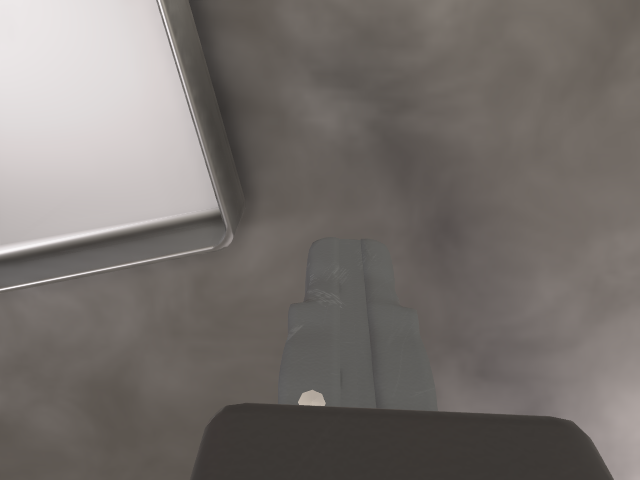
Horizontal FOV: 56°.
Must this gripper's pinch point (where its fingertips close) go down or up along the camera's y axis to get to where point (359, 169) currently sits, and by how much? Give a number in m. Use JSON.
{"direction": "up", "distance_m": 0.036}

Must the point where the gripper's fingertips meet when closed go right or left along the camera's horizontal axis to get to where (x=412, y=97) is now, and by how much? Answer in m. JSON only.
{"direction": "right", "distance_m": 0.028}

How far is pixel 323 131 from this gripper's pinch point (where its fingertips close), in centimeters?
8.7

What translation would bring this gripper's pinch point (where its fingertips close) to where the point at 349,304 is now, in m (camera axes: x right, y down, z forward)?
(-0.001, 0.007, -0.037)

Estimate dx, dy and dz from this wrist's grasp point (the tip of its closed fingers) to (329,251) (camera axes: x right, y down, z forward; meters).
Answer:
(-0.005, -0.004, -0.014)

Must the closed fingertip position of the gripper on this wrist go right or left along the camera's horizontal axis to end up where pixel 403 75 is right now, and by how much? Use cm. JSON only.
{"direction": "right", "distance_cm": 2.4}

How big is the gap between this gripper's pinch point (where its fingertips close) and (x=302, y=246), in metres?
0.09

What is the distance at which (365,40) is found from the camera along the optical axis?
0.739 feet

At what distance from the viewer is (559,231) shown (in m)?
0.25

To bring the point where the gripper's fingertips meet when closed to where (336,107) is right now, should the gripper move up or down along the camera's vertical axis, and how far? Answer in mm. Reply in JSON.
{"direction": "up", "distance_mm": 59}

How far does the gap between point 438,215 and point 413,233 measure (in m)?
0.01

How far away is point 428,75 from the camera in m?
0.23

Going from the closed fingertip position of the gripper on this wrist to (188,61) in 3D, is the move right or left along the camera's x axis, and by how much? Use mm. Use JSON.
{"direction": "left", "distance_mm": 52}

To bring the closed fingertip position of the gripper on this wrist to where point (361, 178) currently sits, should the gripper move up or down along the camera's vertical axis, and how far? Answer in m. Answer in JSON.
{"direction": "up", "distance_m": 0.032}

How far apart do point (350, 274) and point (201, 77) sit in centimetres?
10.9

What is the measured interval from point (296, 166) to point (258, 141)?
0.02m

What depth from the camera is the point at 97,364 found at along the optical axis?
0.28m

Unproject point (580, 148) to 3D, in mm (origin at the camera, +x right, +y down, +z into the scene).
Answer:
(103, -36, 238)

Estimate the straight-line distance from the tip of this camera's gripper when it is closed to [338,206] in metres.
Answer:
0.09

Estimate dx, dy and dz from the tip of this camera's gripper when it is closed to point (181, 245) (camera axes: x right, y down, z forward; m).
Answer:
(-0.060, -0.005, 0.060)
